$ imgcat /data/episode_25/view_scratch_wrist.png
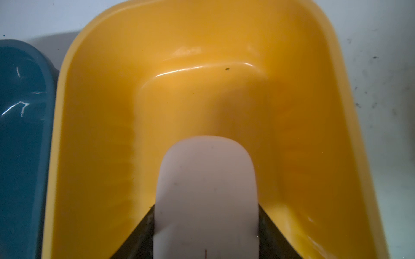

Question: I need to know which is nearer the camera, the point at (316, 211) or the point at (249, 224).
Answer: the point at (249, 224)

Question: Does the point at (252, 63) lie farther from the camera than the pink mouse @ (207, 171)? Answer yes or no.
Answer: yes

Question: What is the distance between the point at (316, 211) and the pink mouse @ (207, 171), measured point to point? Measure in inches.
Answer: 3 in

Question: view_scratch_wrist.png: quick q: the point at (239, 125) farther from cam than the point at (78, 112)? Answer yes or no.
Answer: yes

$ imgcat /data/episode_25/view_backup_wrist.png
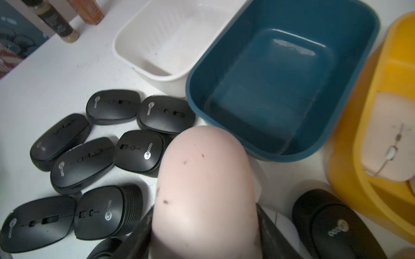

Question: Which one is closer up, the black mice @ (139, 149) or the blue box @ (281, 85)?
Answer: the black mice

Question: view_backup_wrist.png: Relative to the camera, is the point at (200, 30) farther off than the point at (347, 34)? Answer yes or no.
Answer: yes

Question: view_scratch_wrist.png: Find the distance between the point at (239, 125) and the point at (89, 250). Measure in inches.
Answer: 5 in

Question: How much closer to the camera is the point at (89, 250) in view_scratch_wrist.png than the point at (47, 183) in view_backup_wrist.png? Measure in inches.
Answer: 6 in

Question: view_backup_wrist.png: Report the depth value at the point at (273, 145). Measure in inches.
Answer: 8 in

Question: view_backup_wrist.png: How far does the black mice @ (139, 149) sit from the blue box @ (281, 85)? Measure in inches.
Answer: 9 in

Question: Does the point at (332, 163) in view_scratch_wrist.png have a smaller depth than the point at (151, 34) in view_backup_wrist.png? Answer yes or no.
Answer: yes

